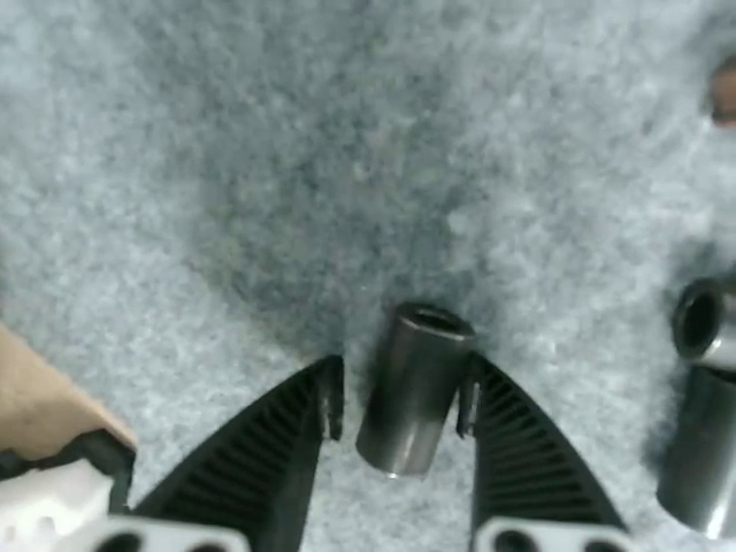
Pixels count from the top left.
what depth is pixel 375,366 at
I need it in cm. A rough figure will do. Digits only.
12
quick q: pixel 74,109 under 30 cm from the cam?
yep
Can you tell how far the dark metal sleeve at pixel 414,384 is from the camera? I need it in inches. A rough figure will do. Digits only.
4
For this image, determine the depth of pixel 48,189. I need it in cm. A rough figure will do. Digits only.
12
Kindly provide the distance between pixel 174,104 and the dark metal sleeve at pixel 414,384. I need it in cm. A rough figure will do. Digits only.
8
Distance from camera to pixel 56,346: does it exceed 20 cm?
nope
